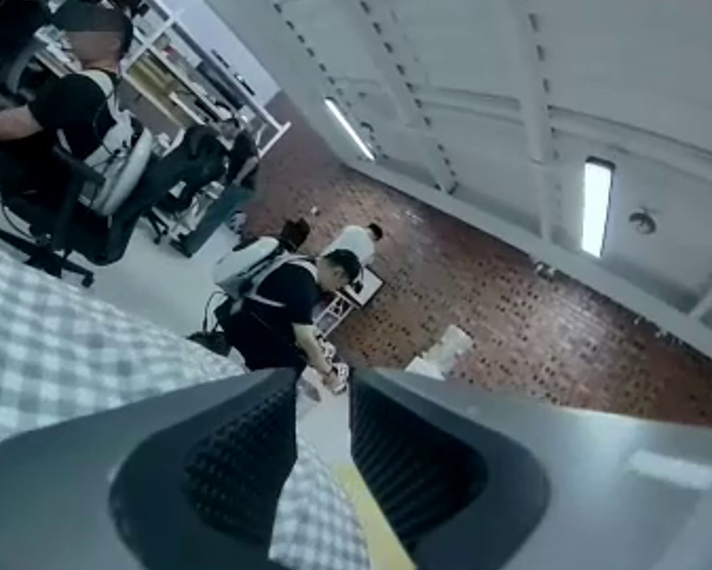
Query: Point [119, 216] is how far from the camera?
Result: ~107.5 cm
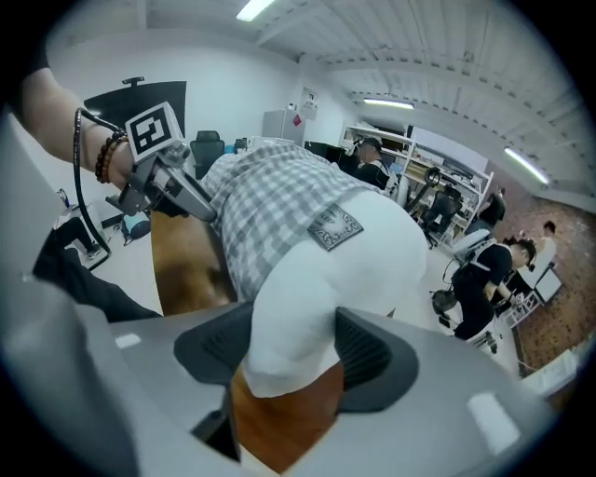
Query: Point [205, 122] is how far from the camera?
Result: ~140.3 cm
